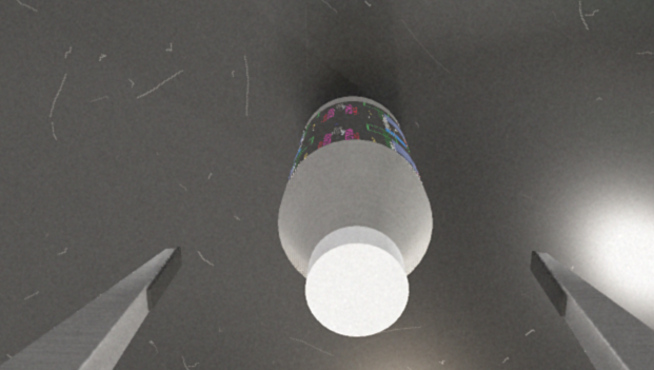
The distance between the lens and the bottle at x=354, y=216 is 7.3 inches.
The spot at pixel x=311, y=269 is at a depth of 6.7 inches.
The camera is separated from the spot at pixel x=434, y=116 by 12.6 inches.
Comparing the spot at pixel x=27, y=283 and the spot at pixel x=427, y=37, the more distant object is the spot at pixel x=27, y=283.
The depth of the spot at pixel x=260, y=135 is 12.9 inches.
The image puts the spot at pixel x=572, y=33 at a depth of 12.0 inches.
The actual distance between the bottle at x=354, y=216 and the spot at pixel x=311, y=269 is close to 1.0 inches.
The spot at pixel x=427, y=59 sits 12.2 inches from the camera.
